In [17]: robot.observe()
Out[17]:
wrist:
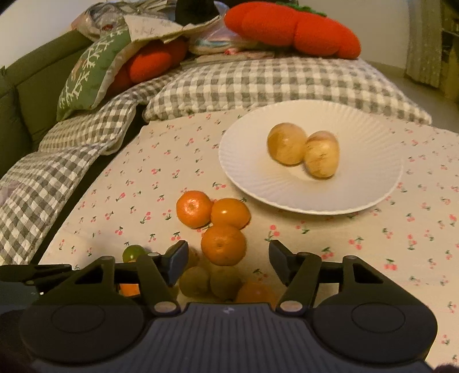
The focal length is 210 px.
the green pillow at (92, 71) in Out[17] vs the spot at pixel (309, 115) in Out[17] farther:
green pillow at (92, 71) in Out[17]
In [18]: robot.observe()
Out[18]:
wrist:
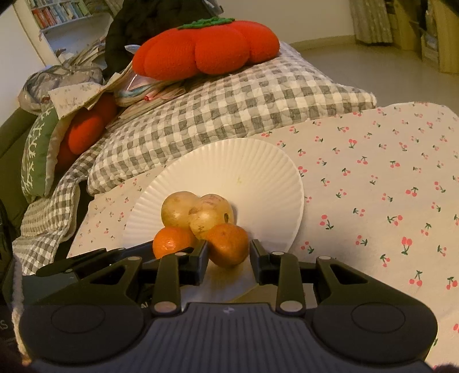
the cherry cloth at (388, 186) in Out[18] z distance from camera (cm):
19
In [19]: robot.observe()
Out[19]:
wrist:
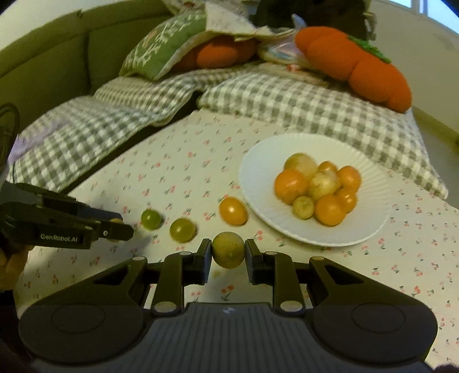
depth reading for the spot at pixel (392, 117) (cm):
34
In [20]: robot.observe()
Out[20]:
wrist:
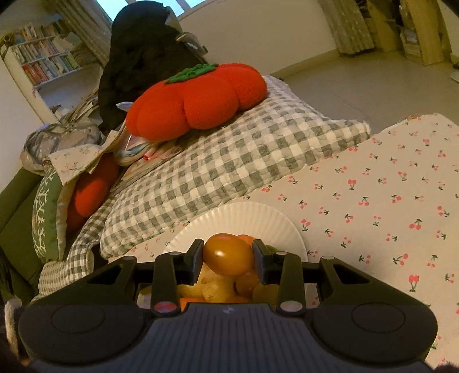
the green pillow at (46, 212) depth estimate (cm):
43
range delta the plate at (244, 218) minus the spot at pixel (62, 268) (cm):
-18
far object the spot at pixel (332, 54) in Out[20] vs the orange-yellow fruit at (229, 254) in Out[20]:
spot at pixel (332, 54) in Out[20]
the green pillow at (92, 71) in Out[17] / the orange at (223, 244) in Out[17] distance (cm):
52
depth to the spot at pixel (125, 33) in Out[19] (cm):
65
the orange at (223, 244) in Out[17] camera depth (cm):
17
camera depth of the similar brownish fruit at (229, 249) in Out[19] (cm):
13
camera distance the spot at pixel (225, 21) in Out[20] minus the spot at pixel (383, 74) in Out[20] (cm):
48
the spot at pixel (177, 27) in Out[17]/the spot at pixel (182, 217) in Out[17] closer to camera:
spot at pixel (182, 217) in Out[17]
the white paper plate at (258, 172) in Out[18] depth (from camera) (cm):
23
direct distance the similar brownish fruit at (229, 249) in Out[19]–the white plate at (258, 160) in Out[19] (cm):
19
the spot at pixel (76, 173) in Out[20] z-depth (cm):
48
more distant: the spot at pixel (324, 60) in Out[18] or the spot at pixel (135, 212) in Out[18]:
spot at pixel (324, 60) in Out[18]
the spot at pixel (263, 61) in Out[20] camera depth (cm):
178
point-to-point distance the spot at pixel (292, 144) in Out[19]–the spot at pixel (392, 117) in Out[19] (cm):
27
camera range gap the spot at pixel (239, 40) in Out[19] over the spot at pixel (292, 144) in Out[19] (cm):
19
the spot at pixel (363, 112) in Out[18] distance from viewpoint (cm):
26
